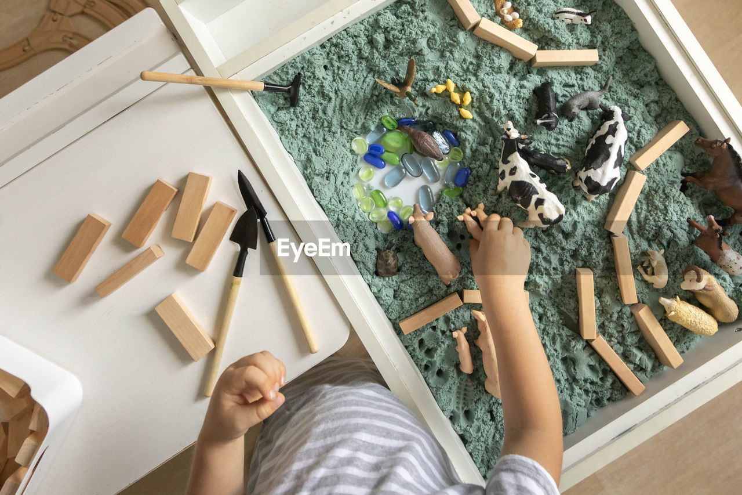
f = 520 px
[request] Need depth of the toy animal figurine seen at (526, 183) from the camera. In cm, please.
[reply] 54.1 centimetres.
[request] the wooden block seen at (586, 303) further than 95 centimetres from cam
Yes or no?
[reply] No.
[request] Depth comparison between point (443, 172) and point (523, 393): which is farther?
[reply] Point (443, 172).
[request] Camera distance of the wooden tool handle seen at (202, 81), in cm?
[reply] 48.1 centimetres.
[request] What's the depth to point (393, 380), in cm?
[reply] 53.2 centimetres.
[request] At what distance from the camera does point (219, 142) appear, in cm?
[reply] 49.3 centimetres.
